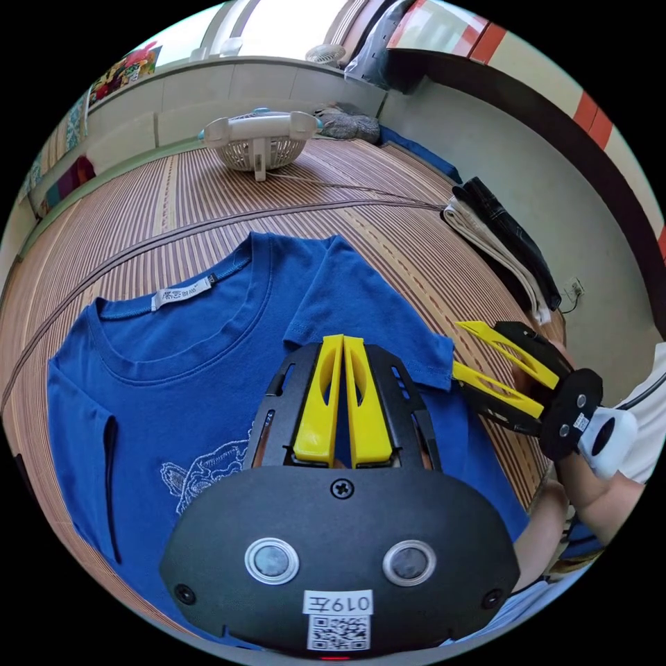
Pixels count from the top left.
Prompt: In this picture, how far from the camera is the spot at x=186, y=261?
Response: ~9.9 in.

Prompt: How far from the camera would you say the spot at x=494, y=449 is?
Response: ~9.9 in.

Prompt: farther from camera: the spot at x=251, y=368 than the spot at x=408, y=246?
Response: No.

